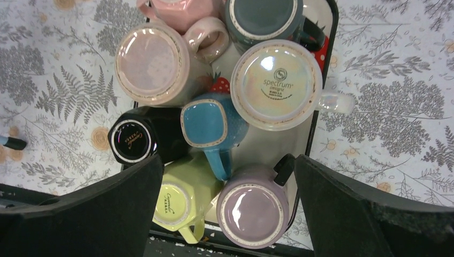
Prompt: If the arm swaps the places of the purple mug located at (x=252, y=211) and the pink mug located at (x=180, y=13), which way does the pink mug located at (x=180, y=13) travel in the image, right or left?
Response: right

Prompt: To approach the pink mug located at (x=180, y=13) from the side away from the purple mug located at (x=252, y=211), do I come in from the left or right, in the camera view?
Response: left

